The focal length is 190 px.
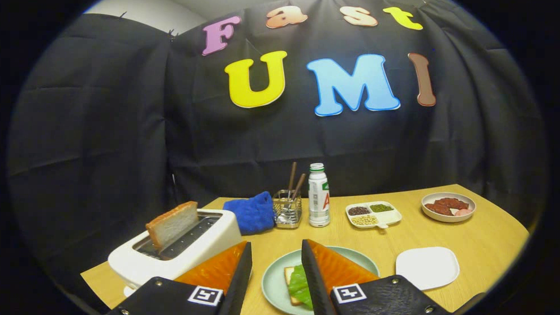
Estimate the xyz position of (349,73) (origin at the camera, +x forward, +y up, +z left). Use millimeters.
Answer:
(659, 405, -286)

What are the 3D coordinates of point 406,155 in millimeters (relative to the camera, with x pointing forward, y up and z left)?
(647, 19, -530)

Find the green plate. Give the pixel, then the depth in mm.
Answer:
[273, 281], 267 mm

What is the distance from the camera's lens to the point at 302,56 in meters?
0.708

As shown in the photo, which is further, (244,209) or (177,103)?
(177,103)

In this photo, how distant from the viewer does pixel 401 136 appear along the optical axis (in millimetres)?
641

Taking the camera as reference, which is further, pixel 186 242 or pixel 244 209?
pixel 244 209

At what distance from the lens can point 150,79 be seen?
0.807 m

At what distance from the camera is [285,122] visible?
76.1 cm

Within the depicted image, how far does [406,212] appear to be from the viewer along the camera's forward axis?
48.2 centimetres

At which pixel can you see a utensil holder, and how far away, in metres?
[287, 208], 0.530 metres

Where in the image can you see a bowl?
[448,207]

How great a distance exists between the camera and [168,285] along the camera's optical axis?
56mm

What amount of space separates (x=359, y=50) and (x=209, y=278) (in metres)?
0.918

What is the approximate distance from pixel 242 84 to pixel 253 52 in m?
0.205

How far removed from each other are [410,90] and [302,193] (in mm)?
702

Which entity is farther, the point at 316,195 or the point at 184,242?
the point at 316,195

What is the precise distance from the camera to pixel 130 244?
0.163 metres

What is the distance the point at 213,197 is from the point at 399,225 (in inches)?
33.12

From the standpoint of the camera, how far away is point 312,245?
0.412 ft

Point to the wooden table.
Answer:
(477, 241)

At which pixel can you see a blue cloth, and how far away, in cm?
(250,213), 51.2 cm

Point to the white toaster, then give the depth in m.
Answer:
(182,250), 0.174 m
